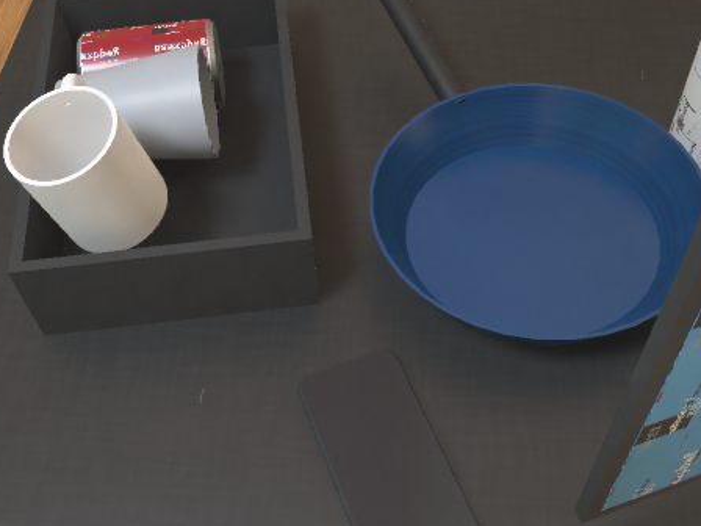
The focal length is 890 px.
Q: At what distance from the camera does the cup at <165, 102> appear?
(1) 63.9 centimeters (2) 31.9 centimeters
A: 1
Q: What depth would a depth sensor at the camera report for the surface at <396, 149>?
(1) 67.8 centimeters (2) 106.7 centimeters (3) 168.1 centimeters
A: 1
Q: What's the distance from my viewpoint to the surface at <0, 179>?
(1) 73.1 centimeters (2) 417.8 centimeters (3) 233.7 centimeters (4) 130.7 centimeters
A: 1
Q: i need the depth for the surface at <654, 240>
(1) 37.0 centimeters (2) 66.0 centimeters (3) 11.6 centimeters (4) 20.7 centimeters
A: 2
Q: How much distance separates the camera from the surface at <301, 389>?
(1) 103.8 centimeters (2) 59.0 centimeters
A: 2
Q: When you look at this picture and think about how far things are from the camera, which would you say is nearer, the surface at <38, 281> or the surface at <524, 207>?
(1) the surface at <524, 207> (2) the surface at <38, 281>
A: 2
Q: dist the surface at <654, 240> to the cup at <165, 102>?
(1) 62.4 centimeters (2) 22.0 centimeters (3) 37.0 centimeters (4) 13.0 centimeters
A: 3
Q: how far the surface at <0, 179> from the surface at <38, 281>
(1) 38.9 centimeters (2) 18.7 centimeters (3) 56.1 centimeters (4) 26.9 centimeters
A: 2
